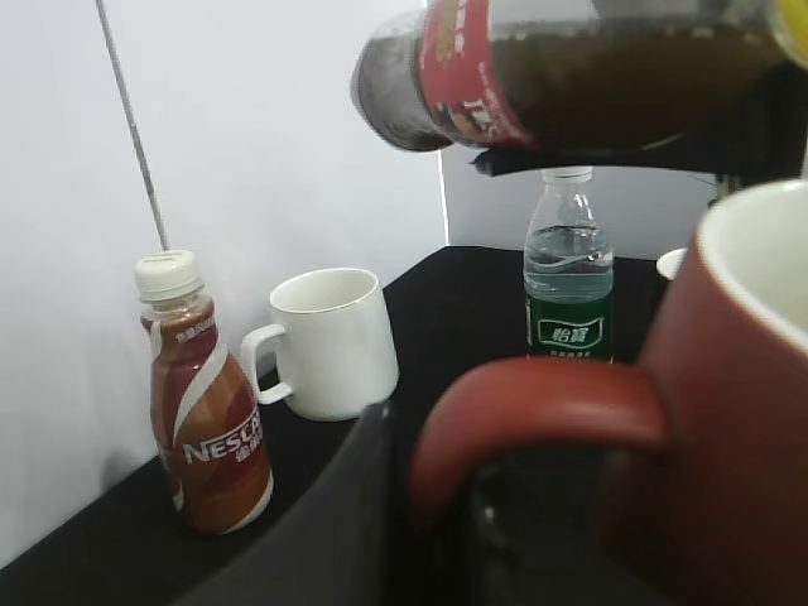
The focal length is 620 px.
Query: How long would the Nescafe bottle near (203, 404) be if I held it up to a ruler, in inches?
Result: Around 6.3 in.
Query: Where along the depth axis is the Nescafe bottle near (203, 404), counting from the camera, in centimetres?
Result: Around 33.4 cm.
